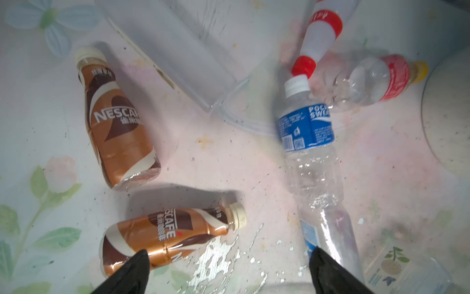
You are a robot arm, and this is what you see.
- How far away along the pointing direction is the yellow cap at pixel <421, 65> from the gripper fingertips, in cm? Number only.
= 21.3
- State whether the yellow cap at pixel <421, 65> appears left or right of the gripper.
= right
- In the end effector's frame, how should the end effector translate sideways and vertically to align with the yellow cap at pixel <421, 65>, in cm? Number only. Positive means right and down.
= (28.5, -9.2)
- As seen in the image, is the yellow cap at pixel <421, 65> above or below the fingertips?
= above
